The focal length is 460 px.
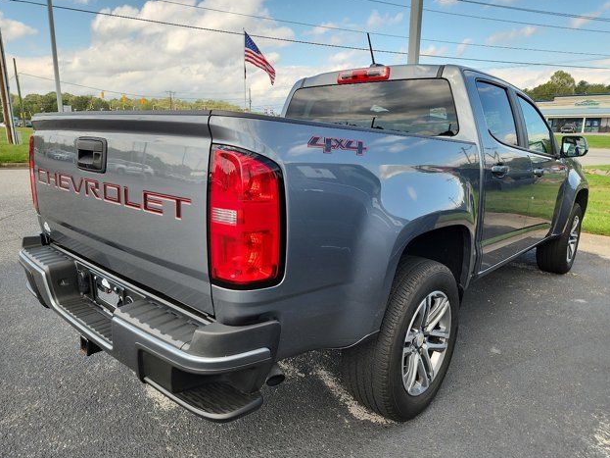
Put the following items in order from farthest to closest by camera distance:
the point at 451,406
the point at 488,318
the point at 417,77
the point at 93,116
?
the point at 488,318 → the point at 417,77 → the point at 451,406 → the point at 93,116

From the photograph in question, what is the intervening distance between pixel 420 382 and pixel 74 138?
2.23 m

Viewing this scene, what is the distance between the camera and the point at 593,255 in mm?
6129

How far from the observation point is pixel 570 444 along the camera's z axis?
2.30 metres

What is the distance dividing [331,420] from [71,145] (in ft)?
6.45

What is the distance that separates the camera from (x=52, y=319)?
3621 millimetres

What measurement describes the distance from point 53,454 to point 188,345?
3.62 feet

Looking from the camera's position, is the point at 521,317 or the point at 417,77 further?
the point at 521,317

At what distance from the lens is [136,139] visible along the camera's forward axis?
1.92 metres

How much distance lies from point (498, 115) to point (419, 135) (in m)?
1.37

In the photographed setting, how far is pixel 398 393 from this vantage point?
228 cm

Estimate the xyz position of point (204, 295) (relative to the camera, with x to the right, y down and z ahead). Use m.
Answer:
(-0.39, 0.26, 1.75)

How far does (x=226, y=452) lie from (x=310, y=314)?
0.89 metres

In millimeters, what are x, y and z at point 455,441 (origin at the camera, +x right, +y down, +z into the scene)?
(764, 1076, 2297)

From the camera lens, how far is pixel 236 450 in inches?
86.5

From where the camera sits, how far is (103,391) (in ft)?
8.67

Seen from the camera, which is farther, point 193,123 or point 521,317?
point 521,317

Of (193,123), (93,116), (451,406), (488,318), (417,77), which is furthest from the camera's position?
(488,318)

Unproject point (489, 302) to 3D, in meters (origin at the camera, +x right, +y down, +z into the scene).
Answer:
(1.74, 0.70, 4.30)

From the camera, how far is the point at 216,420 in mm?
1667

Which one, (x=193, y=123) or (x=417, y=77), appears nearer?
(x=193, y=123)

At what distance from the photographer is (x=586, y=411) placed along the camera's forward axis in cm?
259

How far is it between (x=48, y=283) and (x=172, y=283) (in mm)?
970
